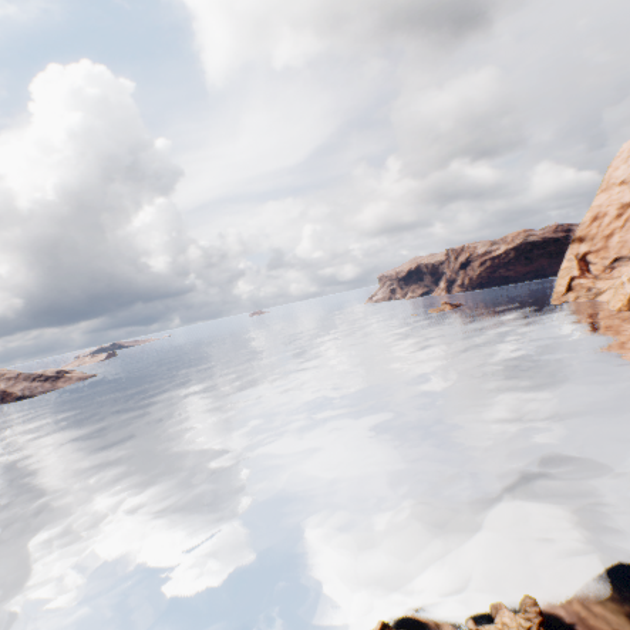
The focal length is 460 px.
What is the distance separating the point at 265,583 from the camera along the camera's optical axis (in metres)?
19.9

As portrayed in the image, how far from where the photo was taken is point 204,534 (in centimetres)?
2527

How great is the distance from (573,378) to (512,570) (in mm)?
27844

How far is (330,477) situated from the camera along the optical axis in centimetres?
3028

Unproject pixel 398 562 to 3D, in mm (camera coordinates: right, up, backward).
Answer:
(3630, -11086, -20110)

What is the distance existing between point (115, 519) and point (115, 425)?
32.4 meters

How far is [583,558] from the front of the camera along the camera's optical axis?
18.7 m

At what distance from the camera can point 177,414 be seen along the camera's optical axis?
58.2 m

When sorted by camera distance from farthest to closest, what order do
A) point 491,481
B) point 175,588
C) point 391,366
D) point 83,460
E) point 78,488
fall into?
point 391,366 → point 83,460 → point 78,488 → point 491,481 → point 175,588

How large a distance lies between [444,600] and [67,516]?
89.4 feet

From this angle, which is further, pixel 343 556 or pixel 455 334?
pixel 455 334

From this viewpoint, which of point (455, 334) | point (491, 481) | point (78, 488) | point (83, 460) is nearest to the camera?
point (491, 481)

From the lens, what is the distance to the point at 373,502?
84.8 ft

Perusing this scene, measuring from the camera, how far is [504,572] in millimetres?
18547

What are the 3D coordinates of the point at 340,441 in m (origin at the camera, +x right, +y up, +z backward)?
(1.90, -10.45, -36.85)

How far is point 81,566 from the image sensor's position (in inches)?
931

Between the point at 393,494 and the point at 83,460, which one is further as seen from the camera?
the point at 83,460

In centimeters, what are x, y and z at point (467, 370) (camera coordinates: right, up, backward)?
(1647, -645, -5242)

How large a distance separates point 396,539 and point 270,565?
618 centimetres

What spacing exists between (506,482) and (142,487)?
26089 mm

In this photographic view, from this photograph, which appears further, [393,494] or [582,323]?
[582,323]

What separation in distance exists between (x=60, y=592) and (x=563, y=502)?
25.7 meters

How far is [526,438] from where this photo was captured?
102ft
